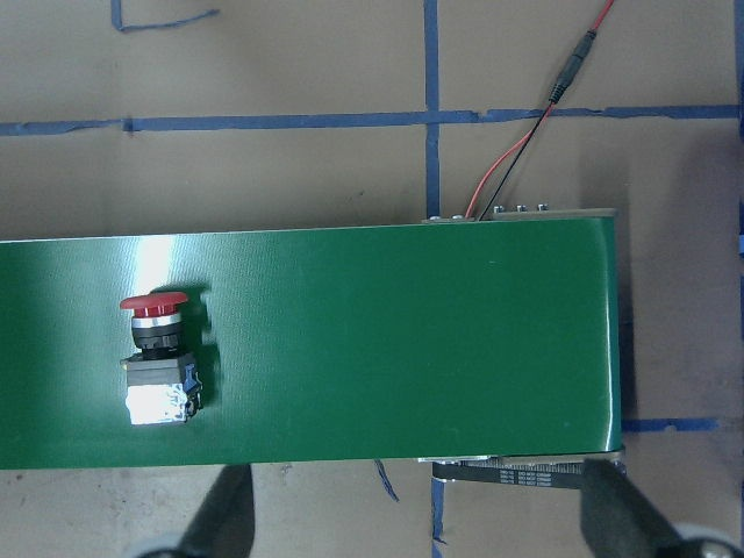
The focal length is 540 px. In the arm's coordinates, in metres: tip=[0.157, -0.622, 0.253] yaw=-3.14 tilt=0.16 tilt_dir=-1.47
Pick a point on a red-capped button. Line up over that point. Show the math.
Red-capped button: at (154, 305)
Spot straight below the gripper: (399, 383)
Error right in the picture ≈ -0.152 m
Error up in the picture ≈ 0.053 m
Picture right, in the arm's axes = (cos(yaw), sin(yaw)) = (cos(-3.14), sin(-3.14)) = (-1.000, -0.002)
Picture up, in the arm's axes = (-sin(yaw), cos(yaw)) = (0.002, -1.000)
Move = error right · picture right + error up · picture up = -0.152 · (-1.000, -0.002) + 0.053 · (0.002, -1.000) = (0.152, -0.053) m
New position = tip + move = (0.157, -0.622) + (0.152, -0.053) = (0.309, -0.675) m
Distance to move = √(0.152² + (-0.053)²) = 0.161 m
Lined up to begin with (within 0.02 m)? 0.161 ≥ 0.02, so no
